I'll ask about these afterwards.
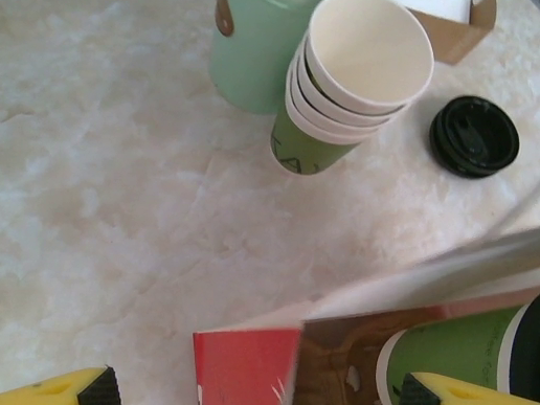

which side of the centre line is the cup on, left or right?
right
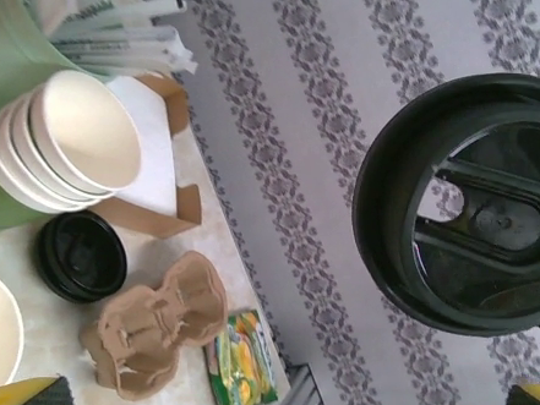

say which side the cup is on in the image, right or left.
left
